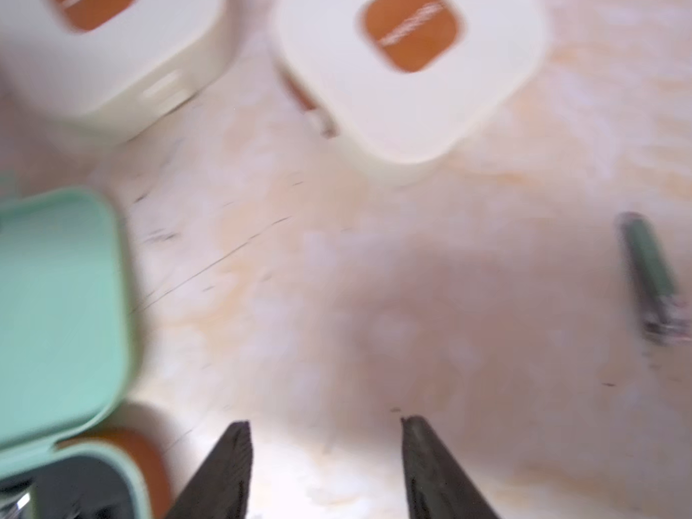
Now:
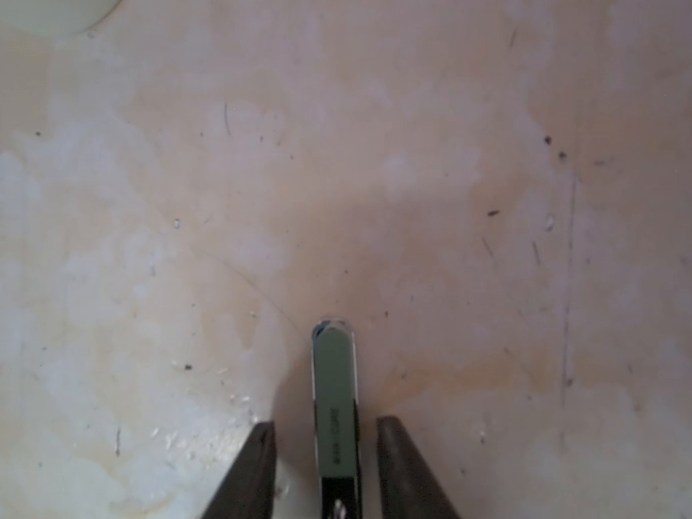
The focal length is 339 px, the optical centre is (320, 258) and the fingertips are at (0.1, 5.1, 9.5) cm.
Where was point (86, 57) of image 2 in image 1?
[391, 200]
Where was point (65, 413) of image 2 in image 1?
[298, 410]
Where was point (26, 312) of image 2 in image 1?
[297, 333]
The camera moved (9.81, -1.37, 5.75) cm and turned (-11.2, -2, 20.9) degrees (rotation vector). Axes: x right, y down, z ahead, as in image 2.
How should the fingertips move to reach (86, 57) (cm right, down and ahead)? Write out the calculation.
Same point in image 1: (391, 200)
Lens distortion: small
With the camera's turn undone = (391, 200) rotated by (11.2, 2, -20.9) degrees = (368, 103)
Disparity in x = 368 − 86 = 282 px
Pixels from centre = 368 − 320 = 48 px
Depth = (focal length × move right − pixels from centre × move ahead) / disparity = (339 × 9.81 − 48 × 5.75) / 282 = (3325.59 − 276) / 282 = 3049.59 / 282 = 10.8 cm
Right of the camera ≈ -7.5 cm
Down from the camera ≈ -6.0 cm
From the fingertips = (right, down, depth) − fingertips = (-7.5, -6.0, 10.8) − (0.1, 5.1, 9.5) = (-7.6, -11.1, 1.3) cm
Between the fingers? no
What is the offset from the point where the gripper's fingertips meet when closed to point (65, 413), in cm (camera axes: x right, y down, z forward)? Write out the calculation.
Same point in image 1: (298, 410)
Lens distortion: small
With the camera's turn undone = (298, 410) rotated by (11.2, 2, -20.9) degrees = (351, 333)
Disparity in x = 351 − 65 = 286 px
Pixels from centre = 351 − 320 = 31 px
Depth = (focal length × move right − pixels from centre × move ahead) / disparity = (339 × 9.81 − 31 × 5.75) / 286 = (3325.59 − 178.25) / 286 = 3147.34 / 286 = 11.0 cm
Right of the camera ≈ -8.3 cm
Down from the camera ≈ 4.7 cm
From the fingertips = (right, down, depth) − fingertips = (-8.3, 4.7, 11.0) − (0.1, 5.1, 9.5) = (-8.4, -0.4, 1.5) cm
Between the fingers? no
